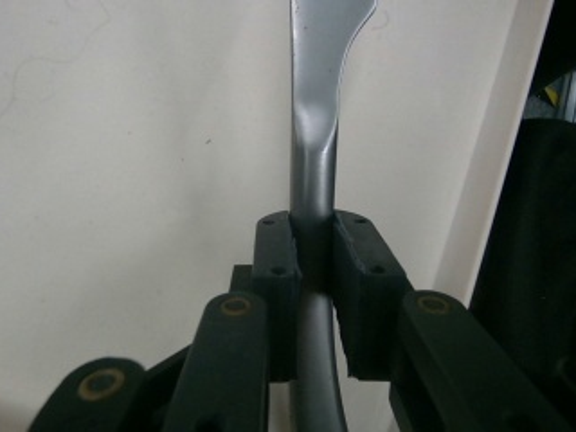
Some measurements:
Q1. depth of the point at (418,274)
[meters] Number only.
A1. 0.157

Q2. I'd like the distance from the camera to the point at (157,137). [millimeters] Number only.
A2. 131

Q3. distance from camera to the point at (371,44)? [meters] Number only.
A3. 0.163

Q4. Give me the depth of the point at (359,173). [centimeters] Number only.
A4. 15.4

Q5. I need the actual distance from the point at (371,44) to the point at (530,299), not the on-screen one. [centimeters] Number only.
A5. 15.2

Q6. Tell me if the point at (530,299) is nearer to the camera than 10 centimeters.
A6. No

